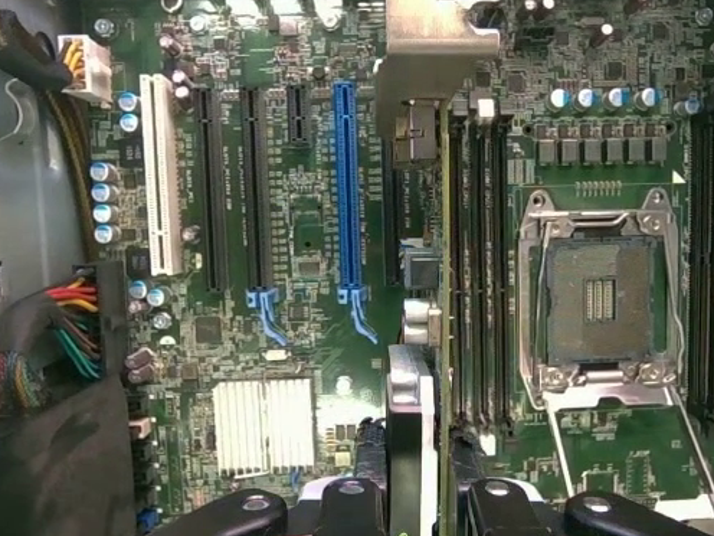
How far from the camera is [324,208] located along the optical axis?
10.36 inches

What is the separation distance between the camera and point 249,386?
10.52 inches

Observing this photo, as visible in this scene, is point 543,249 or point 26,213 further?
point 543,249

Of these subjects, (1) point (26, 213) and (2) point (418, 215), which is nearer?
(1) point (26, 213)

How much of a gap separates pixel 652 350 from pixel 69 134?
28.4 cm

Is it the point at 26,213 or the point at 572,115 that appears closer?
the point at 26,213

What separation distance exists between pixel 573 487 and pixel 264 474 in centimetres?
15.1

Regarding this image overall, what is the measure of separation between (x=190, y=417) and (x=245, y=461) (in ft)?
0.11

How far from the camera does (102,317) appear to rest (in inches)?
9.68

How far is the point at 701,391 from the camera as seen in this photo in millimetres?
263

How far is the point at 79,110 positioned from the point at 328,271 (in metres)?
0.13

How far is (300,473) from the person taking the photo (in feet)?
0.89

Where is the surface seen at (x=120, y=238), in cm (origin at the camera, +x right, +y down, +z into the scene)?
(-10.8, -1.4, 26.4)

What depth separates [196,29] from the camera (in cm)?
25.8

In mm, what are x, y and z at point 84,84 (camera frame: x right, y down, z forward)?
(-112, -75, 237)

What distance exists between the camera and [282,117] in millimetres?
260

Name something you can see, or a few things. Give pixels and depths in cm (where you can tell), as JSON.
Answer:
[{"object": "empty CPU socket", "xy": [605, 300], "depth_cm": 26.2}, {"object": "motherboard", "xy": [285, 352], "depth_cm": 26.7}, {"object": "gpu", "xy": [416, 378]}]

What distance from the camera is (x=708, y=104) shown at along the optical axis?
24.3 centimetres
